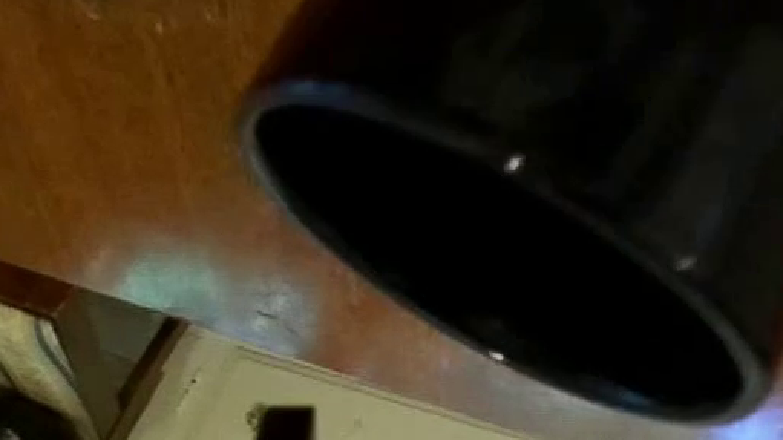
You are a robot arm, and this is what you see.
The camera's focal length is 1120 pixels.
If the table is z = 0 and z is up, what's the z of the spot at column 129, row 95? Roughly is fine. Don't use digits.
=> Zero centimetres
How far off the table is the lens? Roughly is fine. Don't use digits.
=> Nineteen centimetres
